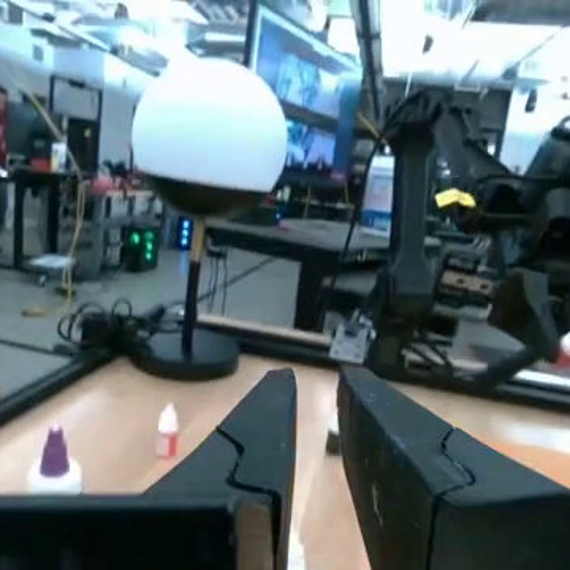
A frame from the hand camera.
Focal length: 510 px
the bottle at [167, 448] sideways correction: left: 10.2 cm
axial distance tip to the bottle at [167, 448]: 30.1 cm
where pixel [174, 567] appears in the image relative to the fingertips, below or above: below
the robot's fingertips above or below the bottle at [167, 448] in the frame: above
